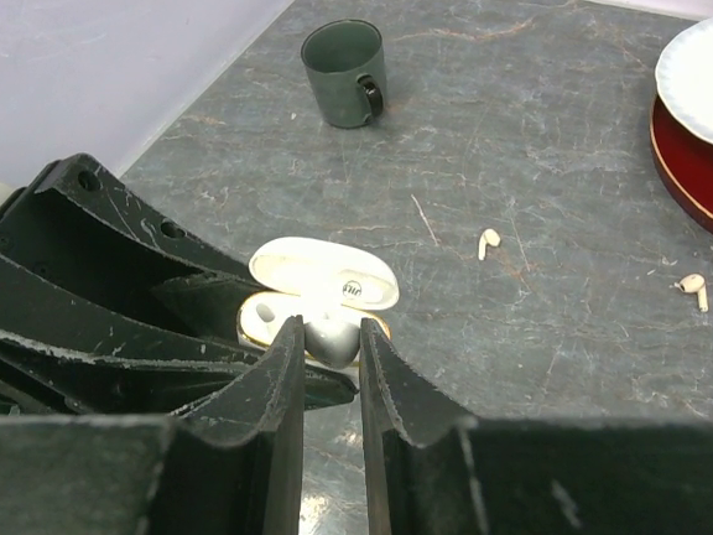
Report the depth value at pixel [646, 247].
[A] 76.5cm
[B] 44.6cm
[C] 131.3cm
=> B
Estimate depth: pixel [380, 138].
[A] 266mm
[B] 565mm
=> B
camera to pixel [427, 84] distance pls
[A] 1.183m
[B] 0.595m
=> B
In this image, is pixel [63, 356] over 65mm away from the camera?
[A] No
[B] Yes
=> B
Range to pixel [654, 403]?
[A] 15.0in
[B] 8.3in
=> A
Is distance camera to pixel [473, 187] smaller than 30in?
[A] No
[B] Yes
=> B
